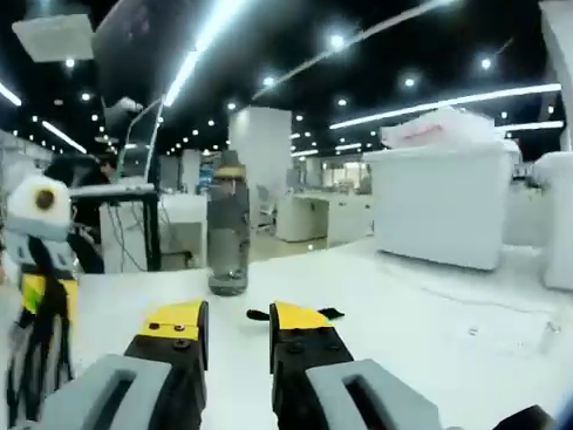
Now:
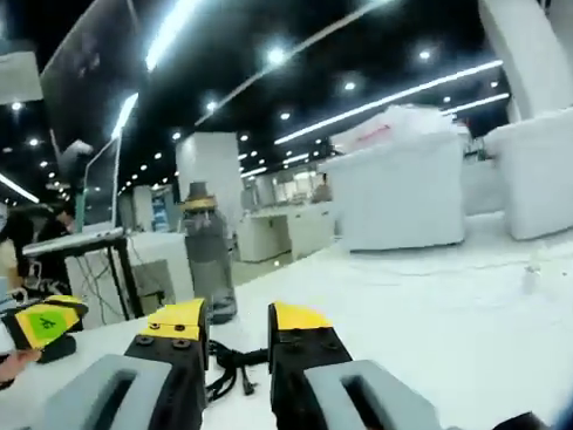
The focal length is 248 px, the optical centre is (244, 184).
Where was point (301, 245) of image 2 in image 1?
[337, 234]
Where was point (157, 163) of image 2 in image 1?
[209, 130]
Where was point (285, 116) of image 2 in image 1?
[342, 103]
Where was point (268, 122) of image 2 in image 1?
[325, 106]
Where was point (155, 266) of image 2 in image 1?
[186, 227]
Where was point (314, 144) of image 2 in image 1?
[368, 135]
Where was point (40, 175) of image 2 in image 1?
[90, 127]
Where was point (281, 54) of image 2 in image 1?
[341, 41]
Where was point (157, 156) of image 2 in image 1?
[210, 123]
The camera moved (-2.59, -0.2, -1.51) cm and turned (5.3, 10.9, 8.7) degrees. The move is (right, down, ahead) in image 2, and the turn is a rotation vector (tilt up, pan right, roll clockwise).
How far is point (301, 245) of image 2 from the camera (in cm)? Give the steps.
Same point in image 1: (337, 234)
Lens distortion: small
Corrected for the turn = (337, 234) rotated by (-5.3, -10.9, -8.7) degrees = (295, 244)
Shift in x = 295 − 301 = -6 px, too small to triangulate
Estimated depth ≈ 299.0 cm
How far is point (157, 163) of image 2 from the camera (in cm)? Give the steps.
Same point in image 1: (209, 130)
Lens distortion: small
Corrected for the turn = (209, 130) rotated by (-5.3, -10.9, -8.7) degrees = (154, 161)
Shift in x = 154 − 157 = -3 px, too small to triangulate
Estimated depth ≈ 538.5 cm
